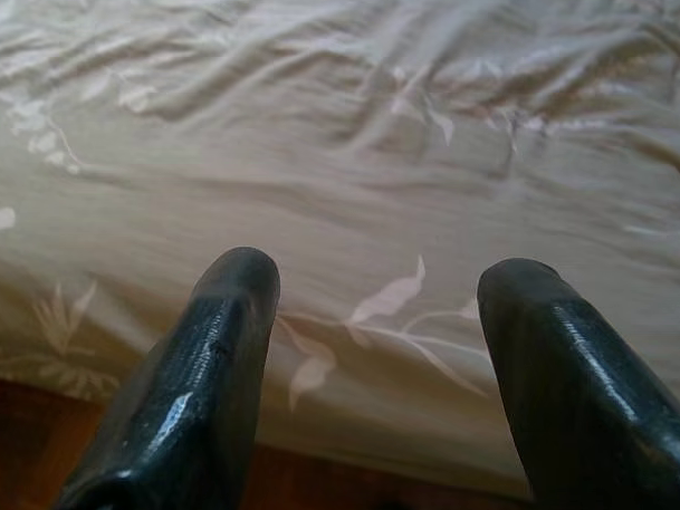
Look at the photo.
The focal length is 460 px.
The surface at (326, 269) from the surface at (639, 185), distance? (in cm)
~26.3 cm.
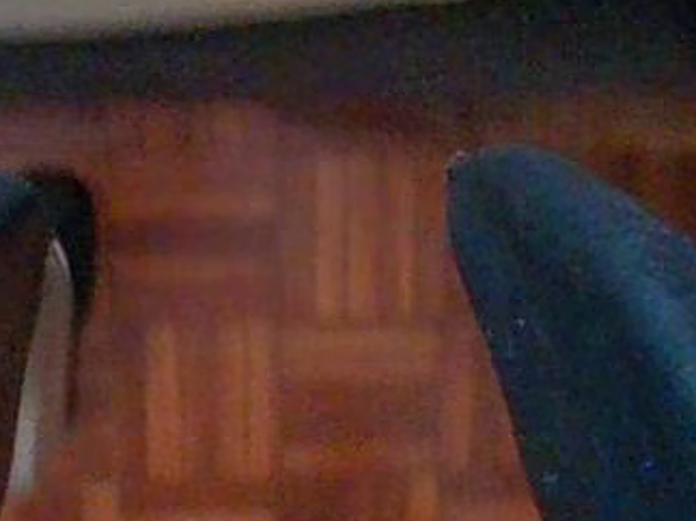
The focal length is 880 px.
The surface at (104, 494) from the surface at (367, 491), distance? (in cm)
~21.7 cm.
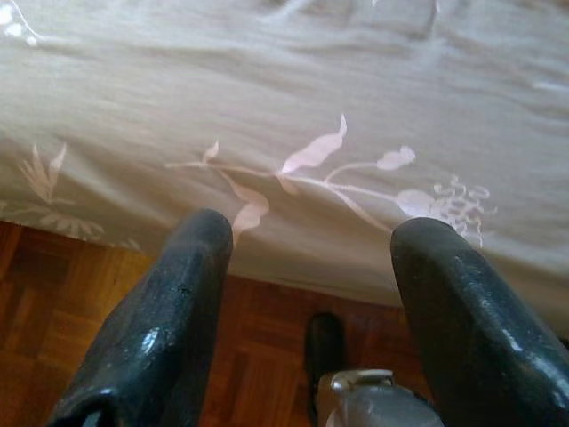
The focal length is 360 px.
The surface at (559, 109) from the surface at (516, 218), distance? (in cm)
~9.8 cm.
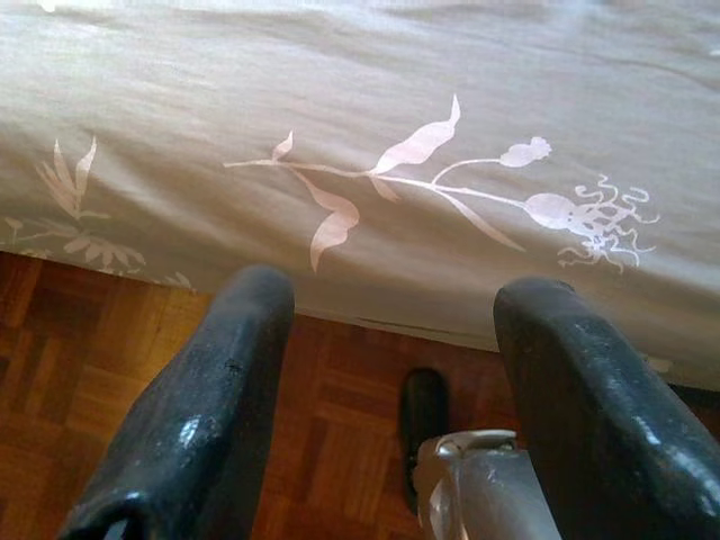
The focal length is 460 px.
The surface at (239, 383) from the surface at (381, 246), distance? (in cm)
~23.4 cm.
